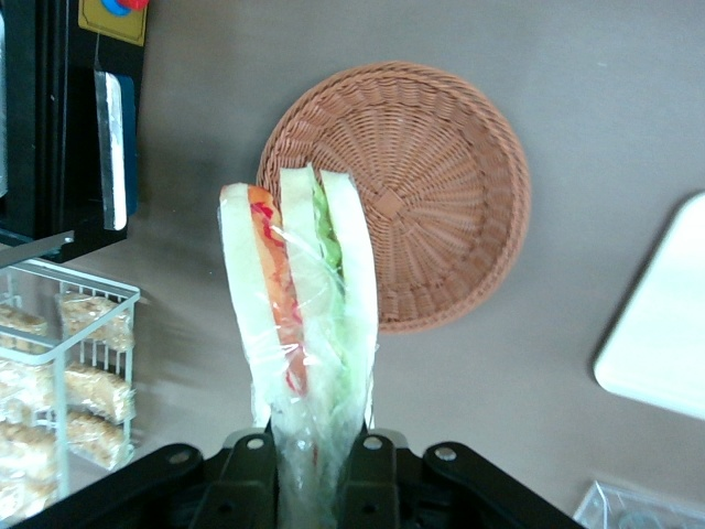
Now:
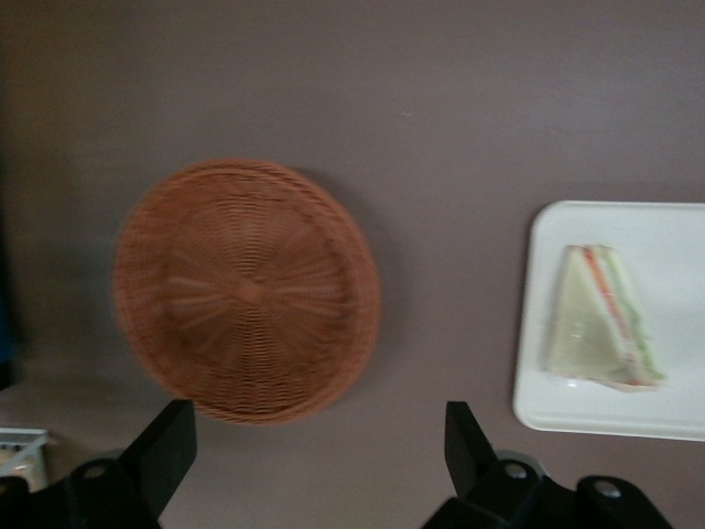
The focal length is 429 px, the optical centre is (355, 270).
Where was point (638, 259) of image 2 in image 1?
out of view
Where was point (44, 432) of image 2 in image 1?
[138, 290]
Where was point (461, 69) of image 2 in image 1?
[679, 29]
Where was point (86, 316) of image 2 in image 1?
[207, 188]
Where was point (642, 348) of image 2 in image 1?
out of view
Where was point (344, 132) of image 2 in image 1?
[532, 67]
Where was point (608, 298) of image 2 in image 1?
out of view
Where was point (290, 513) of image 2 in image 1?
hidden
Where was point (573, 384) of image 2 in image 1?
[653, 358]
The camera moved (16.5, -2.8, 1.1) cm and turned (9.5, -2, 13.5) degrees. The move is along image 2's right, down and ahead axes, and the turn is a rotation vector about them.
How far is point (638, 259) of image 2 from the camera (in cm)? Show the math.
Match in image 1: out of view, so can't triangulate
Depth: about 44.8 cm
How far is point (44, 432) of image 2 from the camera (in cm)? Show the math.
Match in image 1: (138, 290)
Lens distortion: small
Corrected for the turn = (138, 290) rotated by (-9.5, 2, -13.5) degrees = (169, 411)
Parallax in x = 169 - 44 = 125 px
Pixels from centre = 169 - 355 = -186 px
Depth = (focal length * move right - pixels from centre * move ahead) / parallax = (429 * 16.5 - (-186) * 1.1) / 125 = (7078.5 - (-204.6)) / 125 = 7283.1 / 125 = 58.3 cm
